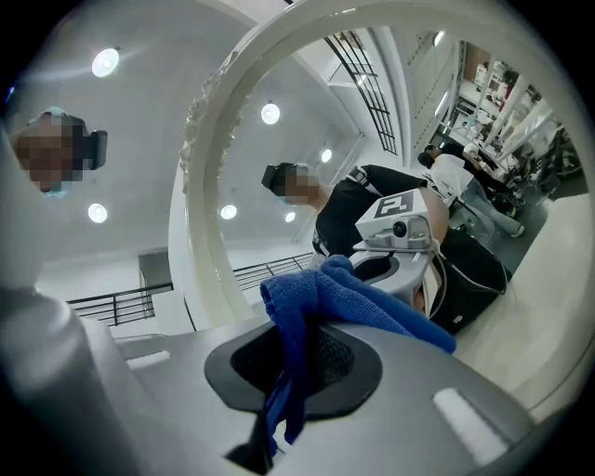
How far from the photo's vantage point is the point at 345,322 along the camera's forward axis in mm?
81

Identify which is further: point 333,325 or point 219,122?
point 219,122

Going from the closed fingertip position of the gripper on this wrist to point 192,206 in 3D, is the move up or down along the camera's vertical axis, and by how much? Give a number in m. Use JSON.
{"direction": "up", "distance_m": 0.121}

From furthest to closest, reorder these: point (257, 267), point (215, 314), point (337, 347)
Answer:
point (257, 267) > point (215, 314) > point (337, 347)

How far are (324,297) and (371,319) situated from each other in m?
0.034

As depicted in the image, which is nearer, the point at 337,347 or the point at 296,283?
the point at 337,347

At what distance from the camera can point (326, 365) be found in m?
0.070

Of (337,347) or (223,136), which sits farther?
(223,136)

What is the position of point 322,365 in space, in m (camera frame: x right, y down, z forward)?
(0.017, 0.083, 0.074)

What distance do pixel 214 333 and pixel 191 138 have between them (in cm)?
35.7

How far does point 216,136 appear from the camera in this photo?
9.33 inches

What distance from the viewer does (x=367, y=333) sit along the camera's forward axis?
0.208 feet

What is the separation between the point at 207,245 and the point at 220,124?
256 millimetres

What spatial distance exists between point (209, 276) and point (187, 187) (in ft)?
0.632

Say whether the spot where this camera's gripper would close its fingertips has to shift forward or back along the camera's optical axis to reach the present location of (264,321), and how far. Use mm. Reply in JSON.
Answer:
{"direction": "back", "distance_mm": 22}

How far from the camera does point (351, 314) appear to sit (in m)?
0.082

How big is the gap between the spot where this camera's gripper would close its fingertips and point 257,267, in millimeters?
4701

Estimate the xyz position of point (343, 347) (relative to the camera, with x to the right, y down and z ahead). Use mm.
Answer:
(24, 55, 60)

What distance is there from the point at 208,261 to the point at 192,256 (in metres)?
0.032

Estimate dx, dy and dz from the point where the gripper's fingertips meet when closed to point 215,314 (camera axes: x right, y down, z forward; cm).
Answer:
(-12.6, 6.8, 8.9)

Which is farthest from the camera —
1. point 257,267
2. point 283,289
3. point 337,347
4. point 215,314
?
point 257,267

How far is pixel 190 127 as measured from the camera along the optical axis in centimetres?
20.9

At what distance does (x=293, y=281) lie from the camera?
0.295ft

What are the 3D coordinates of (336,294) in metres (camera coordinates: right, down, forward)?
(0.026, 0.036, 0.089)

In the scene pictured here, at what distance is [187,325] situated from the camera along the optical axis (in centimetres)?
78.3

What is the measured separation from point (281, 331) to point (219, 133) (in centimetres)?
36.3

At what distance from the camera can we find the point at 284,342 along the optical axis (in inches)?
3.20
